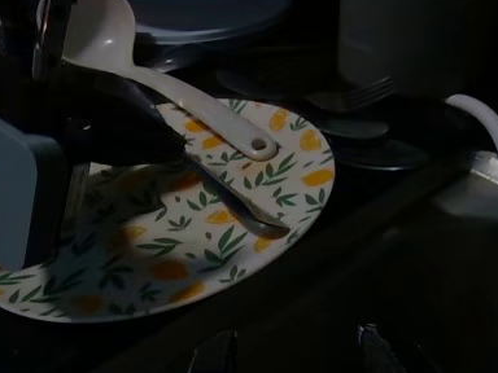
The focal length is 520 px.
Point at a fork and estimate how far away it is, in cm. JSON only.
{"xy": [352, 100], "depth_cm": 37.9}
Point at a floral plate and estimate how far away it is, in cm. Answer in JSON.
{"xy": [156, 245], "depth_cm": 27.9}
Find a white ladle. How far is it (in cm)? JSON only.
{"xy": [97, 53], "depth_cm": 41.8}
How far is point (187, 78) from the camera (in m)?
0.411
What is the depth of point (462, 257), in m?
0.350
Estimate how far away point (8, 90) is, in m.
0.167
